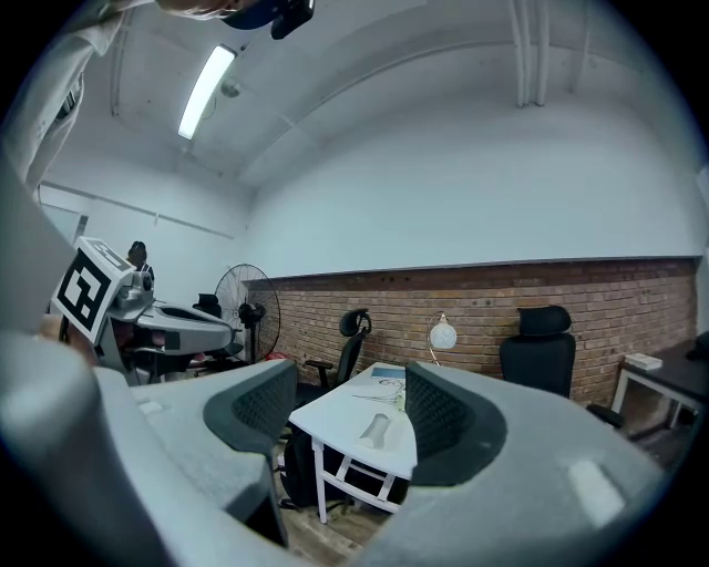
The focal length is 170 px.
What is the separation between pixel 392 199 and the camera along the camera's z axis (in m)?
1.153

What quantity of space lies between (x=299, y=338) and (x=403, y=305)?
3.795 ft

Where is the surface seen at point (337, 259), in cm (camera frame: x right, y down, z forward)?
(-12.9, -17.2, 136.4)

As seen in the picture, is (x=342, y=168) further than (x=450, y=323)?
Yes

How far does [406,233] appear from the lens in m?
1.071

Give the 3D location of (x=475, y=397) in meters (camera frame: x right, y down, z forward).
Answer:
(0.045, 0.043, 0.046)

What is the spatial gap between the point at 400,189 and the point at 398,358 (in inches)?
48.20

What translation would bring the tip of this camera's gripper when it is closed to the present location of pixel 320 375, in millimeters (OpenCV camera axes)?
(-264, 749, 1179)

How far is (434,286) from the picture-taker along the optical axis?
1.053m

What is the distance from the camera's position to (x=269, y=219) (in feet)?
7.057

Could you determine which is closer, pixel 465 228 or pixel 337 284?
pixel 465 228

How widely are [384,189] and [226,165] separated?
2.640 m

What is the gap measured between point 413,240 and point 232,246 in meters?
2.796

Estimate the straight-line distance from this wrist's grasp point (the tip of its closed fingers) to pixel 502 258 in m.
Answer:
1.053

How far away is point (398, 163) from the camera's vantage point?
116.0cm

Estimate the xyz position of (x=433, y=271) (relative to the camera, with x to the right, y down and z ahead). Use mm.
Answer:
(544, -59, 1069)

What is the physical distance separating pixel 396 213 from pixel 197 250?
9.015ft

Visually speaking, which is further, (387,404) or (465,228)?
(465,228)

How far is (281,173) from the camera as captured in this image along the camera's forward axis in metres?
2.214

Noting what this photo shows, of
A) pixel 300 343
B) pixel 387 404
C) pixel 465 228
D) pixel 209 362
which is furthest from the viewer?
pixel 209 362

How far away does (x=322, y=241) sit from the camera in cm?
148.6

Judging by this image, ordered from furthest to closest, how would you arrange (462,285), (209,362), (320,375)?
(209,362) > (320,375) > (462,285)

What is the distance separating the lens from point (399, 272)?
120.2 centimetres

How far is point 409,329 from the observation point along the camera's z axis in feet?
3.621

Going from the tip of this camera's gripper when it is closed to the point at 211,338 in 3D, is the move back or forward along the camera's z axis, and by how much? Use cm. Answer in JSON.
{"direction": "forward", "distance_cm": 3.4}

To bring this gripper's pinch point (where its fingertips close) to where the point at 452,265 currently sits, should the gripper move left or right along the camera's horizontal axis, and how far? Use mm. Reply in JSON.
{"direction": "right", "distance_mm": 591}

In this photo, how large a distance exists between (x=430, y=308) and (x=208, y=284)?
2943mm
